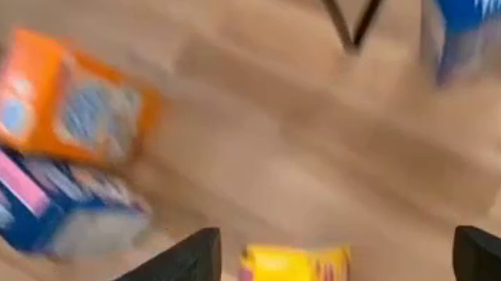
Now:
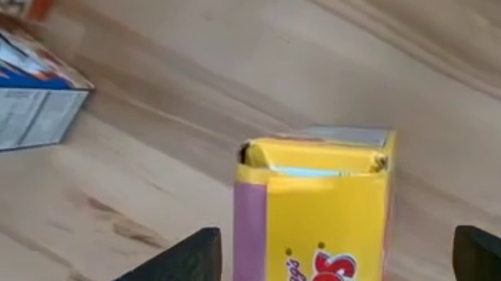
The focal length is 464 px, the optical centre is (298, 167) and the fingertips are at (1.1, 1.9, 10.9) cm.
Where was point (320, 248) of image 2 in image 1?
out of view
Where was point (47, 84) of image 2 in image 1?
[134, 211]
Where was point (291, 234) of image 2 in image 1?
out of view
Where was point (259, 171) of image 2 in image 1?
[251, 263]
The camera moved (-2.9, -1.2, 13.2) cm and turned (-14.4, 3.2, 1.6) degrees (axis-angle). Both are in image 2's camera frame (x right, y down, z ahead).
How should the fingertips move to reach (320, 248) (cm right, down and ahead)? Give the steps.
Same point in image 1: out of view, so can't triangulate
Depth ≈ 11.6 cm
Right of the camera = (x - centre x) × depth / focal length = (320 - 298) × 11.6 / 464 = 0.5 cm
Down from the camera = (y - centre y) × depth / focal length = (248 - 167) × 11.6 / 464 = 2.0 cm
From the fingertips = (right, down, depth) - fingertips = (0.5, 2.0, 11.6) - (1.1, 1.9, 10.9) = (-0.6, 0.1, 0.7) cm
Between the fingers? maybe
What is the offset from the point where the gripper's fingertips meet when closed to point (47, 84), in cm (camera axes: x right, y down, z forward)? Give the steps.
Same point in image 1: (134, 211)
Lens distortion: small
Without the rotation = (134, 211) rotated by (14.4, -3.2, -1.6) degrees = (103, 98)
Disparity in x = 103 - 47 = 56 px
Pixels from centre = 103 - 298 = -195 px
Depth = (focal length × move right - pixels from centre × move ahead) / disparity = (464 × (-2.9) - (-195) × 13.2) / 56 = (-1345.6 - (-2574)) / 56 = 1228.4 / 56 = 21.9 cm
Right of the camera = (x - centre x) × depth / focal length = (47 - 298) × 21.9 / 464 = -11.8 cm
Down from the camera = (y - centre y) × depth / focal length = (84 - 167) × 21.9 / 464 = -3.9 cm
From the fingertips = (right, down, depth) - fingertips = (-11.8, -3.9, 21.9) - (1.1, 1.9, 10.9) = (-12.9, -5.8, 11.0) cm
Between the fingers? no
